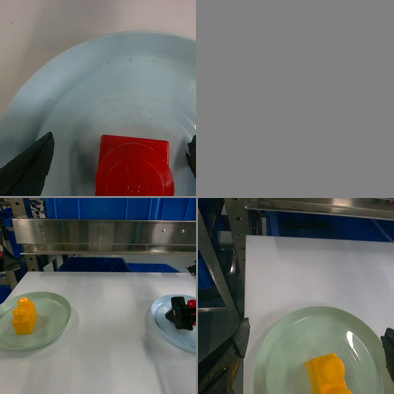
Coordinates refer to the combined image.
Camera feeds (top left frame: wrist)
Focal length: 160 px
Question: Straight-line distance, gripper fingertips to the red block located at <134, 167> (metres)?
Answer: 0.033 m away.

